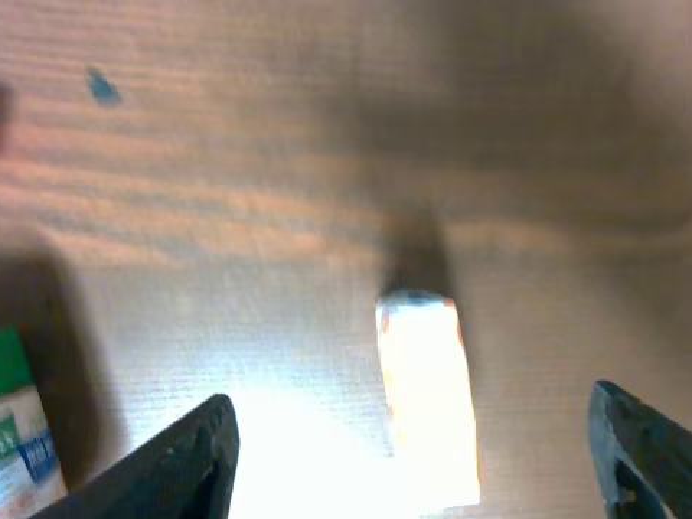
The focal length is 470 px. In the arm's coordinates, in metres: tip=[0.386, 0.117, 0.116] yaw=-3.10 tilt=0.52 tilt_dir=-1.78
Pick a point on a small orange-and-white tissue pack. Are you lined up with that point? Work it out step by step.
Small orange-and-white tissue pack: pixel (421, 345)
Where the gripper would land: (365, 352)
Gap right in the picture ≈ 0.016 m
Gap up in the picture ≈ 0.008 m
Picture right, in the arm's axes = (cos(yaw), sin(yaw)) = (cos(-3.10), sin(-3.10)) = (-0.999, -0.042)
Picture up, in the arm's axes = (-sin(yaw), cos(yaw)) = (0.042, -0.999)
Move = gap right · picture right + gap up · picture up = 0.016 · (-0.999, -0.042) + 0.008 · (0.042, -0.999) = (-0.016, -0.009) m
Target = tip + move = (0.386, 0.117) + (-0.016, -0.009) = (0.370, 0.108) m
Distance to move = √((-0.016)² + (-0.009)²) = 0.018 m
Lined up (within 0.02 m)? 0.018 < 0.02, so yes
